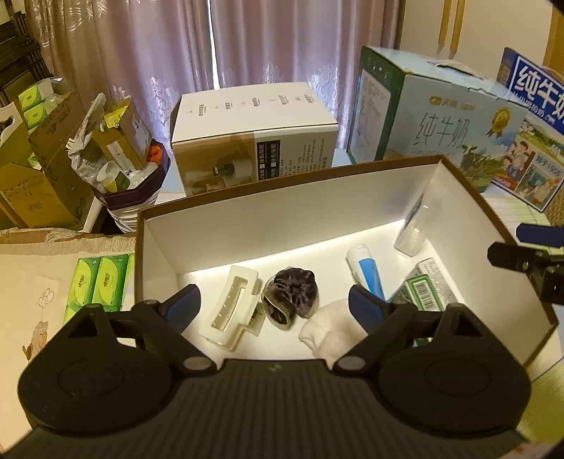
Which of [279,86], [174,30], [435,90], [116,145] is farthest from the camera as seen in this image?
[174,30]

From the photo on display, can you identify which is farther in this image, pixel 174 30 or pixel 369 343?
pixel 174 30

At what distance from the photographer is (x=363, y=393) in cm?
4.9

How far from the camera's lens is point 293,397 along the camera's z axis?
4.9cm

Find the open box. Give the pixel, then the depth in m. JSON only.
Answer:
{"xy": [469, 198], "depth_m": 0.238}

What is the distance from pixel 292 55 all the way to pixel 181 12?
1.812 feet

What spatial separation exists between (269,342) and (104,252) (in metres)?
0.60

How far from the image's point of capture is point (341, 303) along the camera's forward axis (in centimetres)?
25.1

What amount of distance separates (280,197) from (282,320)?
121 millimetres

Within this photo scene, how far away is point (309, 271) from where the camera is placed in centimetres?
26.3

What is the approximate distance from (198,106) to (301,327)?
0.928ft

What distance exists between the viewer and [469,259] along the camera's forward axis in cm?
25.4

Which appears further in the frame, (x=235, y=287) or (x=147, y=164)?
(x=147, y=164)

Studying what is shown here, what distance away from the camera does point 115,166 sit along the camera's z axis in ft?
2.30

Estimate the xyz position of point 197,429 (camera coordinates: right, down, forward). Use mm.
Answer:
(-15, 40, 38)

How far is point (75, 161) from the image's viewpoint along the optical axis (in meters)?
0.62

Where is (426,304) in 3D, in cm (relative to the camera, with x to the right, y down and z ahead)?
(14.4, 7.6, 21.3)

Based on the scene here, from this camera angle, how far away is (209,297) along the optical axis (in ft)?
0.92
